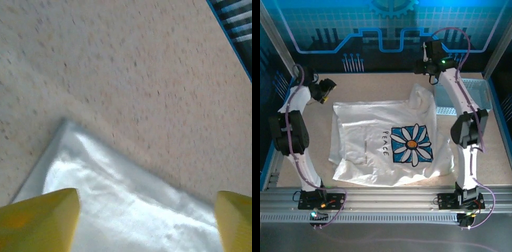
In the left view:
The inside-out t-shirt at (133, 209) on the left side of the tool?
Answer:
Yes
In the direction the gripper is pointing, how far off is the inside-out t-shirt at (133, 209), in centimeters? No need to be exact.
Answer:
10 cm
